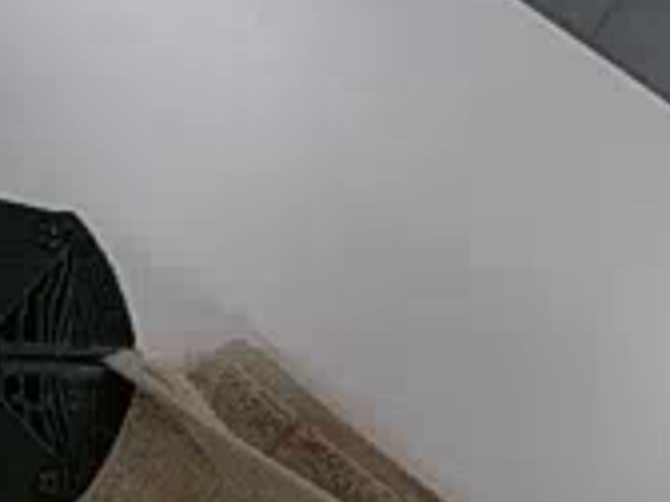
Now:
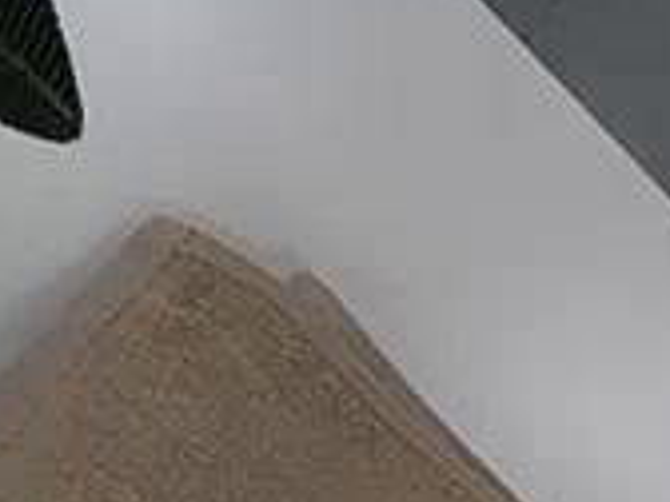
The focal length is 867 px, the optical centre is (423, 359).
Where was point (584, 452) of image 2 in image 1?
[651, 456]
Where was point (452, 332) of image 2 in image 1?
[471, 341]
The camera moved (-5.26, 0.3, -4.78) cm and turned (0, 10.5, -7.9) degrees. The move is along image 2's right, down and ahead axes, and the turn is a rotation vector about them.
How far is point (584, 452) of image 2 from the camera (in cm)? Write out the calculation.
Same point in image 1: (651, 456)
Lens distortion: small
With the camera's turn undone = (651, 456) rotated by (0, -10.5, 7.9) degrees = (473, 472)
Shift in x = 473 − 584 = -111 px
Pixels from centre = 473 − 423 = 50 px
Depth = (focal length × move right − pixels from centre × move ahead) ÷ shift = (867 × (-5.26) − 50 × (-4.78)) ÷ (-111) = (-4560.42 − (-239)) ÷ (-111) = -4321.42 ÷ (-111) = 38.9 cm
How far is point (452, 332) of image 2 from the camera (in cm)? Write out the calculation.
Same point in image 1: (471, 341)
Lens distortion: small
With the camera's turn undone = (471, 341) rotated by (0, -10.5, 7.9) degrees = (314, 337)
Shift in x = 314 − 452 = -138 px
Pixels from centre = 314 − 423 = -109 px
Depth = (focal length × move right − pixels from centre × move ahead) ÷ shift = (867 × (-5.26) − (-109) × (-4.78)) ÷ (-138) = (-4560.42 − 521.02) ÷ (-138) = -5081.44 ÷ (-138) = 36.8 cm
